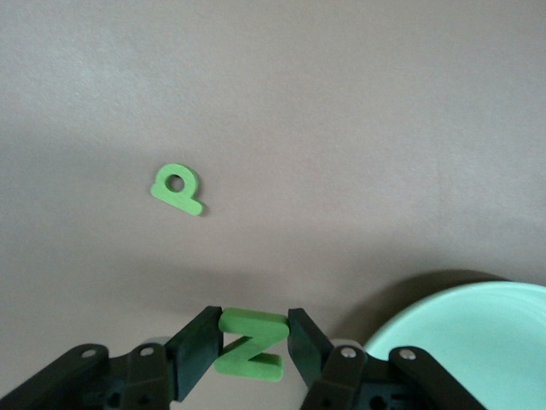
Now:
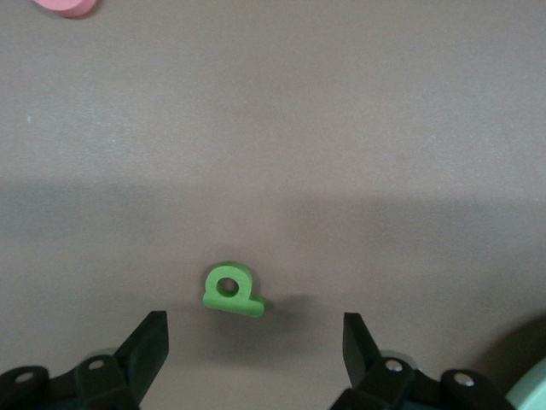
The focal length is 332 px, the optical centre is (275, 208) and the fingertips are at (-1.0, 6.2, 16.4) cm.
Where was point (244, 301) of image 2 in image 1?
[186, 199]
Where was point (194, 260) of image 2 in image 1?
[152, 156]
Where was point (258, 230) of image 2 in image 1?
[214, 143]
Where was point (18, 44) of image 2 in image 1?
out of view
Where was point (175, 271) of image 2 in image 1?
[133, 160]
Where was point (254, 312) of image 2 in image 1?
[192, 210]
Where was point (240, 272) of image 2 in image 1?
[188, 173]
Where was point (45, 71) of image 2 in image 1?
out of view
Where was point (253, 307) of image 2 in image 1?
[193, 206]
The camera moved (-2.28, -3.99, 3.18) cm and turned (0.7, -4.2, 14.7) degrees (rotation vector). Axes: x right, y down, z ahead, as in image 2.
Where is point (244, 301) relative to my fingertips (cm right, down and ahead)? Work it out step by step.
Same point in image 1: (186, 199)
Lens distortion: small
Corrected for the turn = (186, 199) rotated by (-0.7, 4.2, -14.7) degrees = (212, 223)
Parallax in y = 223 - 301 = -78 px
Pixels from centre = 223 - 208 = 15 px
Depth = (focal length * move down - pixels from centre * move ahead) / parallax = (332 * (-3.99) - 15 * 3.18) / (-78) = (-1324.68 - 47.7) / (-78) = -1372.38 / (-78) = 17.6 cm
Right of the camera = (x - centre x) * depth / focal length = (244 - 275) * 17.6 / 332 = -1.6 cm
Down from the camera = (y - centre y) * depth / focal length = (301 - 208) * 17.6 / 332 = 4.9 cm
From the fingertips = (right, down, depth) - fingertips = (-1.6, 4.9, 17.6) - (-1.0, 6.2, 16.4) = (-0.6, -1.3, 1.2) cm
If I closed now, would that point be between the fingertips? maybe
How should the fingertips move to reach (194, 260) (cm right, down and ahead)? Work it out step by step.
Same point in image 1: (152, 156)
Lens distortion: small
Corrected for the turn = (152, 156) rotated by (-0.7, 4.2, -14.7) degrees = (171, 190)
Parallax in y = 190 - 260 = -70 px
Pixels from centre = 190 - 208 = -18 px
Depth = (focal length * move down - pixels from centre * move ahead) / parallax = (332 * (-3.99) - (-18) * 3.18) / (-70) = (-1324.68 - (-57.24)) / (-70) = -1267.44 / (-70) = 18.1 cm
Right of the camera = (x - centre x) * depth / focal length = (194 - 275) * 18.1 / 332 = -4.4 cm
Down from the camera = (y - centre y) * depth / focal length = (260 - 208) * 18.1 / 332 = 2.8 cm
From the fingertips = (right, down, depth) - fingertips = (-4.4, 2.8, 18.1) - (-1.0, 6.2, 16.4) = (-3.4, -3.4, 1.7) cm
If I closed now, would that point be between the fingertips? no
